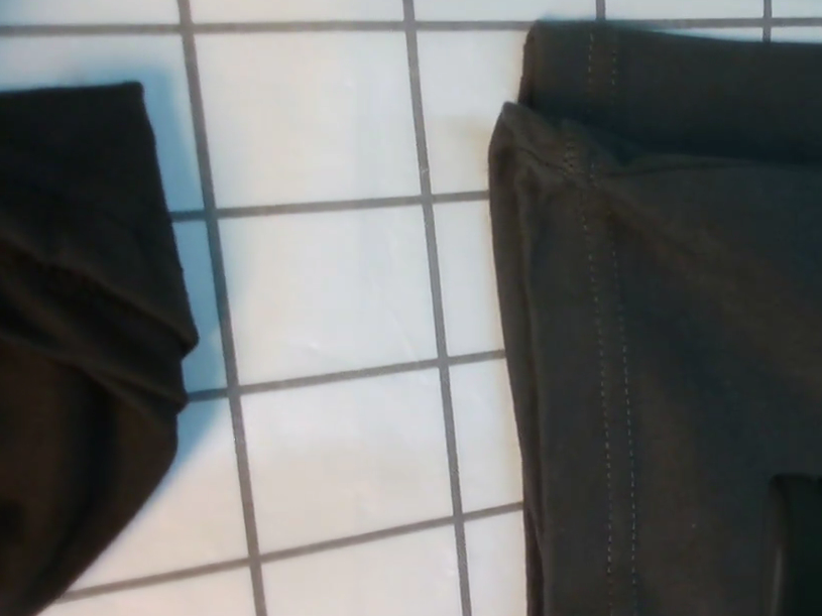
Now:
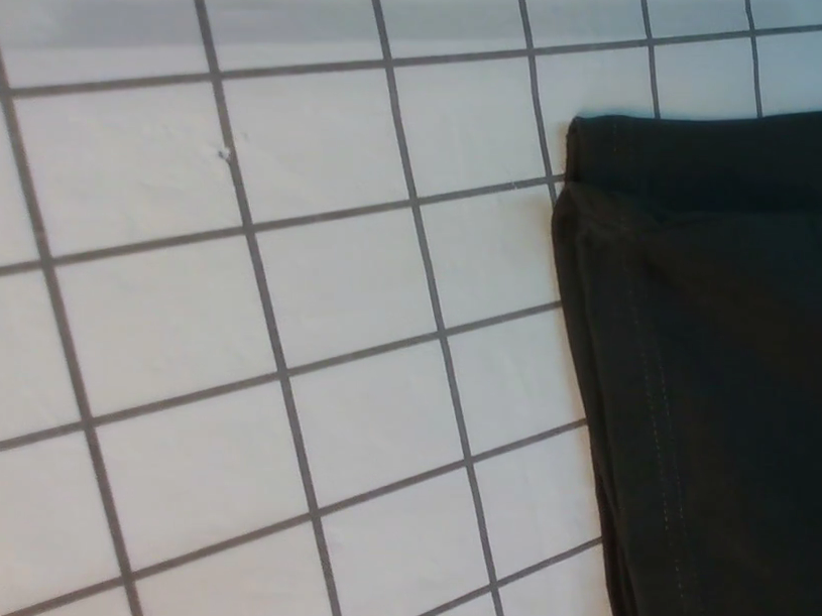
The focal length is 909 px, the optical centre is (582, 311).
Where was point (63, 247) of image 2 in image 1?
[444, 184]
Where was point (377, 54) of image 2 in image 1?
[759, 11]
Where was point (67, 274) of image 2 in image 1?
[445, 212]
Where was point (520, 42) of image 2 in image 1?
out of view
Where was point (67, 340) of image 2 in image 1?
[436, 277]
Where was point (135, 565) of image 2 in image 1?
[468, 508]
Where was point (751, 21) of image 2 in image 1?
out of view
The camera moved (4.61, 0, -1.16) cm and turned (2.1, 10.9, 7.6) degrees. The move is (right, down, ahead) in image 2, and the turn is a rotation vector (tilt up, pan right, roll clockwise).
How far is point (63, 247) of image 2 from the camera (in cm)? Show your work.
In image 1: (444, 184)
Lens distortion: small
Corrected for the turn = (444, 184) rotated by (-2.1, -10.9, -7.6) degrees = (247, 244)
Disparity in x = 247 - 63 = 184 px
Pixels from centre = 247 - 582 = -335 px
Depth = (focal length × move right - pixels from centre × move ahead) / disparity = (909 × 4.61 - (-335) × (-1.16)) / 184 = (4190.49 - 388.6) / 184 = 3801.89 / 184 = 20.7 cm
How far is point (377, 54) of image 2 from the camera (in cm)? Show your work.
In image 1: (759, 11)
Lens distortion: small
Corrected for the turn = (759, 11) rotated by (-2.1, -10.9, -7.6) degrees = (546, 43)
Disparity in x = 546 - 377 = 169 px
Pixels from centre = 546 - 582 = -36 px
Depth = (focal length × move right - pixels from centre × move ahead) / disparity = (909 × 4.61 - (-36) × (-1.16)) / 169 = (4190.49 - 41.76) / 169 = 4148.73 / 169 = 24.5 cm
